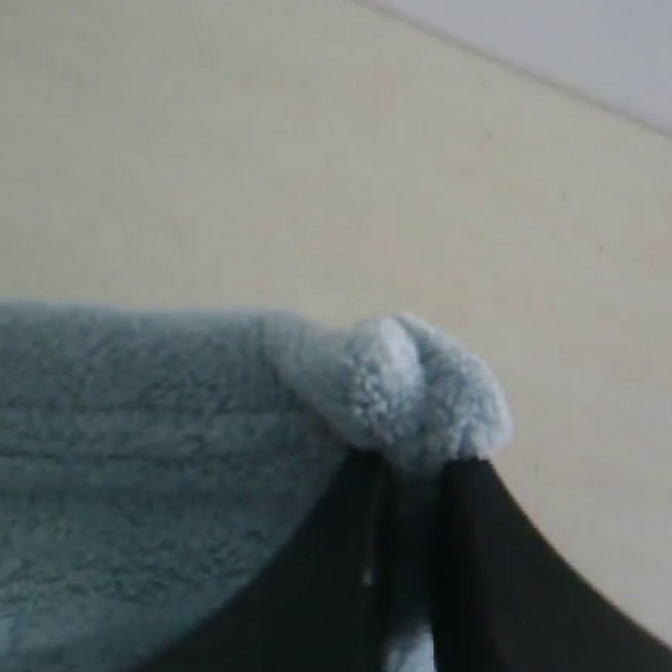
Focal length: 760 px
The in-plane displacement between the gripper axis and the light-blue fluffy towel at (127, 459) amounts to 4 cm to the left and 1 cm up.
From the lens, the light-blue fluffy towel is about 11 cm away.
